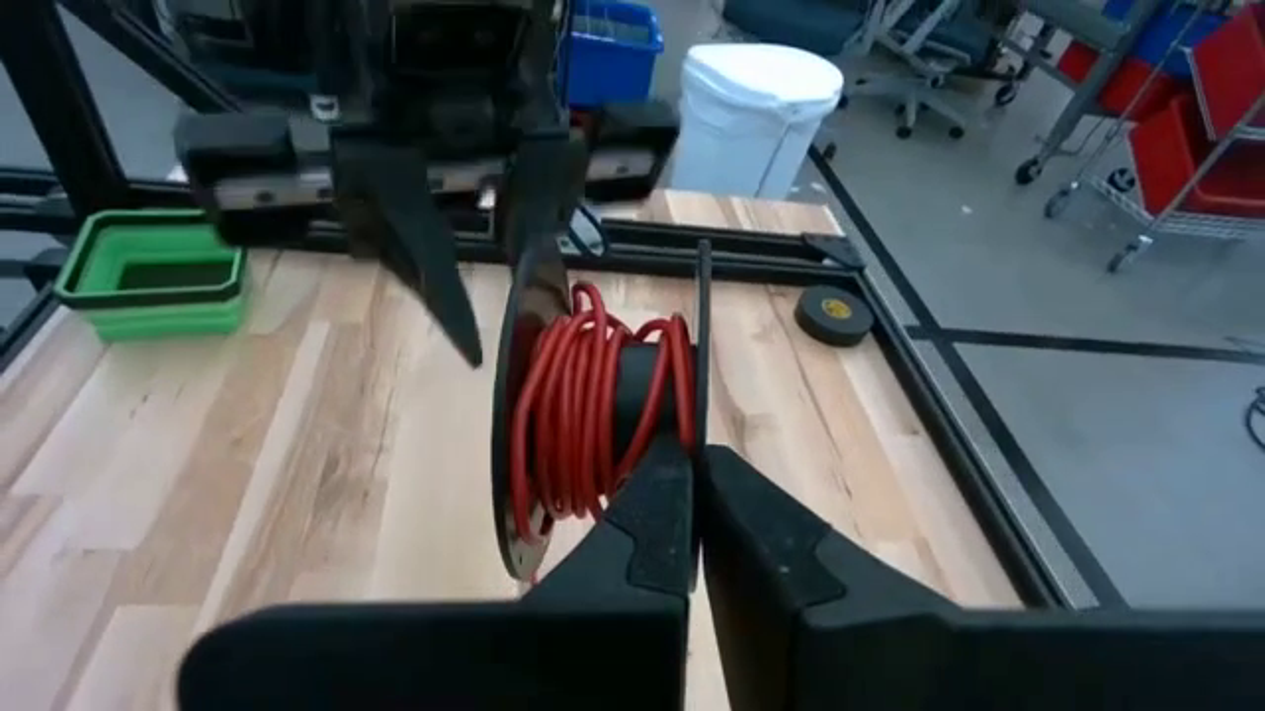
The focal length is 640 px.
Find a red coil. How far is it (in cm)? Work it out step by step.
Position in the image: (574, 473)
Opposite edges: (514, 412), (692, 412)
Size in the image = 692 - 514 = 178 px
Real size ≈ 3.3 cm
Distance = focal length · real size / size in the image = 640 · 3.3 / 178 = 11.9 cm
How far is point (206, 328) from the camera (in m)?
0.50
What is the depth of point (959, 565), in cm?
47.3
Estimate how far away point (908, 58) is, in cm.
319.9
